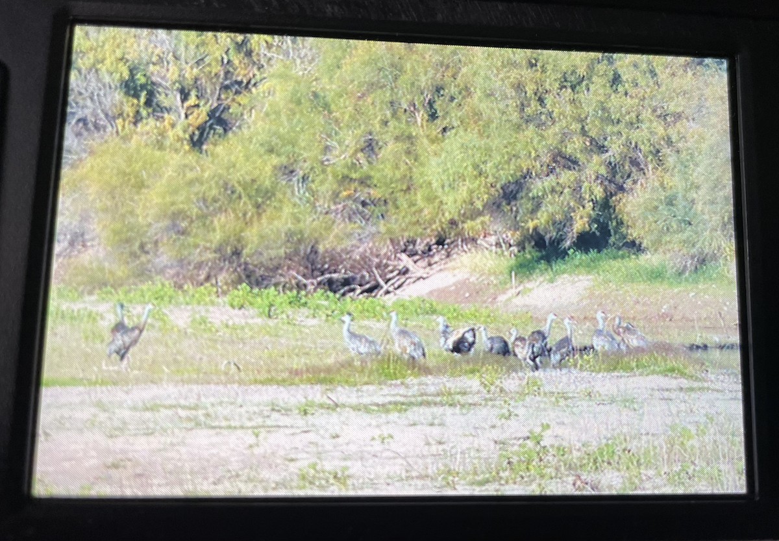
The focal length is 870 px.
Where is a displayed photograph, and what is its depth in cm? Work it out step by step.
Pixel: (386, 271)
Endpoints: (54, 265), (735, 276)
Apparent size = √((735 − 54)² + (276 − 265)²) = 681 px
True size ≈ 6.3 cm
Depth = focal length × true size / apparent size = 870 × 6.3 / 681 = 8.0 cm
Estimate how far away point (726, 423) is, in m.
0.082
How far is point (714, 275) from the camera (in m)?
0.083
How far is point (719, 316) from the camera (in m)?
0.083
